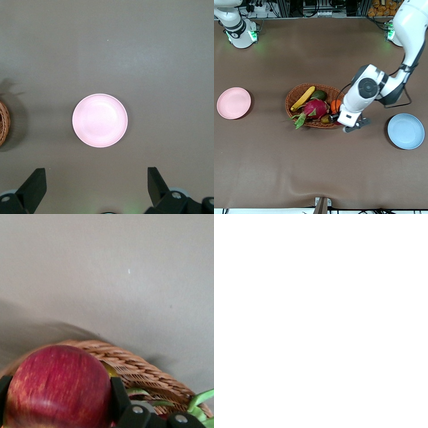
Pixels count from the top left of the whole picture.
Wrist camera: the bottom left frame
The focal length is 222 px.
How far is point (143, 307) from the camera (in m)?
0.307
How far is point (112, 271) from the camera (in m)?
0.288
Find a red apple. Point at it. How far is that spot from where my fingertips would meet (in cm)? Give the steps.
Where the fingertips would meet: at (61, 394), depth ≈ 16.4 cm
Red apple: at (56, 391), depth ≈ 12.0 cm
Ahead = object depth - fingertip depth = 12.0 - 16.4 = -4.4 cm
Right of the fingertips ≈ 0.0 cm
Down from the fingertips ≈ -1.9 cm
Total distance = √(ahead² + right² + down²) = √((-4.4)² + 0.0² + (-1.9)²) = 4.8 cm
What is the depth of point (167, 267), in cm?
30.0
